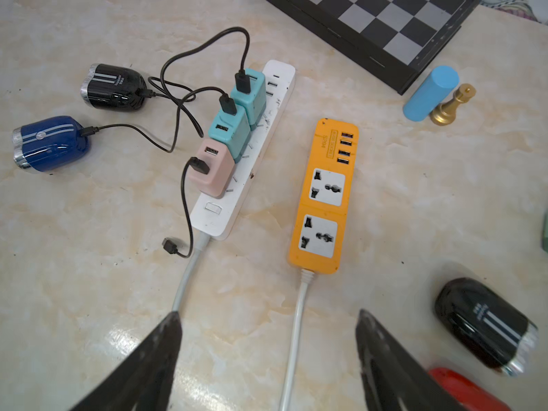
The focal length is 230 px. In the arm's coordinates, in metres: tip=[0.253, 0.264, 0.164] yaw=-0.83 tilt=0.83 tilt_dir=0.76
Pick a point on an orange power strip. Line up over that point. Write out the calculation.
Orange power strip: pixel (324, 192)
Where the gripper would land: (272, 306)
Offset right in the picture ≈ 0.054 m
Offset up in the picture ≈ 0.104 m
Picture right, in the arm's axes = (cos(yaw), sin(yaw)) = (cos(-0.83), sin(-0.83)) = (0.675, -0.738)
Picture up, in the arm's axes = (-sin(yaw), cos(yaw)) = (0.738, 0.675)
Move = offset right * picture right + offset up * picture up = 0.054 * (0.675, -0.738) + 0.104 * (0.738, 0.675) = (0.113, 0.030) m
New position = tip + move = (0.253, 0.264) + (0.113, 0.030) = (0.366, 0.294) m
Distance to move = sqrt(0.113^2 + 0.030^2) = 0.117 m
Lined up already (within 0.02 m)? 0.117 >= 0.02, so no
